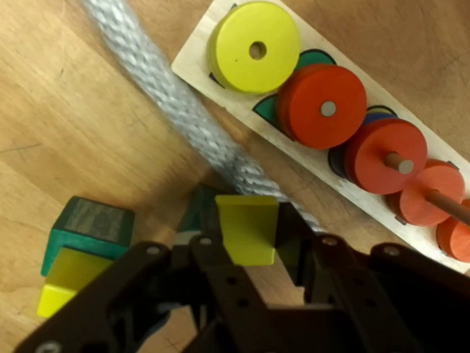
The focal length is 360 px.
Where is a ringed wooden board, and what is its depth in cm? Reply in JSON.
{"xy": [191, 69], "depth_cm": 16.9}
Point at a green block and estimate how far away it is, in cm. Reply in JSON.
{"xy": [93, 227], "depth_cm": 17.2}
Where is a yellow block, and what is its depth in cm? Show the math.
Position in the image: (247, 212)
Opposite edges: (247, 195), (247, 265)
Span in pixels = 265 - 195 = 70 px
Real span ~ 3.3 cm
Depth = focal length * real span / span in pixels = 360 * 3.3 / 70 = 17.0 cm
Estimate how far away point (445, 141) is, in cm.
19.6
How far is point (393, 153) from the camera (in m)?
0.163
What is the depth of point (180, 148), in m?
0.192
